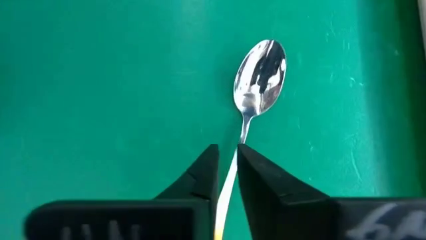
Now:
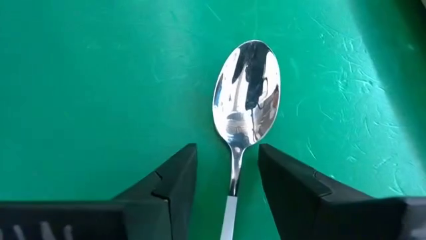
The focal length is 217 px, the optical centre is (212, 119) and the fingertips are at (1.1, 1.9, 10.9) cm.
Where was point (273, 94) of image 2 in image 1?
[276, 86]
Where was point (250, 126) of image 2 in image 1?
[258, 103]
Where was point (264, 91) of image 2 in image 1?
[270, 83]
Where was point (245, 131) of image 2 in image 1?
[255, 105]
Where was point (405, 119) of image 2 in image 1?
[374, 110]
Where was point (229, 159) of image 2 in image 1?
[241, 124]
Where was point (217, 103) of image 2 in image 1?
[237, 86]
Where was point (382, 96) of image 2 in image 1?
[362, 91]
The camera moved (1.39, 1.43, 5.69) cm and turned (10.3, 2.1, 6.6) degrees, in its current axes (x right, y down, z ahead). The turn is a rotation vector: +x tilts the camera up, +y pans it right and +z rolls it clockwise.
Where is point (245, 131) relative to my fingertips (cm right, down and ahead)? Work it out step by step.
Match in image 1: (255, 105)
Lens distortion: small
Corrected for the turn = (255, 105) rotated by (-10.3, -2.1, -6.6) degrees = (247, 140)
Shift in y = 140 - 131 = 9 px, too small to triangulate
Depth: about 10.4 cm
Right of the camera = (x - centre x) * depth / focal length = (245 - 212) * 10.4 / 217 = 1.6 cm
Down from the camera = (y - centre y) * depth / focal length = (131 - 119) * 10.4 / 217 = 0.6 cm
Offset = (right, down, depth) - fingertips = (1.6, 0.6, 10.4) - (1.1, 1.9, 10.9) = (0.5, -1.3, -0.5) cm
Between the fingers? maybe
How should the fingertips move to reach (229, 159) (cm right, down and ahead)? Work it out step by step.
Match in image 1: (241, 124)
Lens distortion: small, but the point shifts too little to triangulate reliably
Depth: about 11.2 cm
Right of the camera = (x - centre x) * depth / focal length = (229 - 212) * 11.2 / 217 = 0.9 cm
Down from the camera = (y - centre y) * depth / focal length = (159 - 119) * 11.2 / 217 = 2.1 cm
Offset = (right, down, depth) - fingertips = (0.9, 2.1, 11.2) - (1.1, 1.9, 10.9) = (-0.2, 0.2, 0.3) cm
Between the fingers? yes
